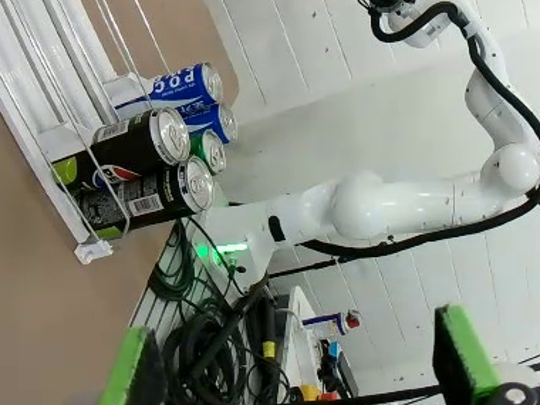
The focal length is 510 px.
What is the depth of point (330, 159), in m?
2.202
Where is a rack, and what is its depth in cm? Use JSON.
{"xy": [37, 49], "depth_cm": 48.7}
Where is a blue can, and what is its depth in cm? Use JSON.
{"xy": [192, 90], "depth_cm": 58.1}
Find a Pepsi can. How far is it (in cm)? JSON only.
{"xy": [130, 148], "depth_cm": 44.0}
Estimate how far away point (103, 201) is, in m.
0.483
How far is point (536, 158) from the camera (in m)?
0.945
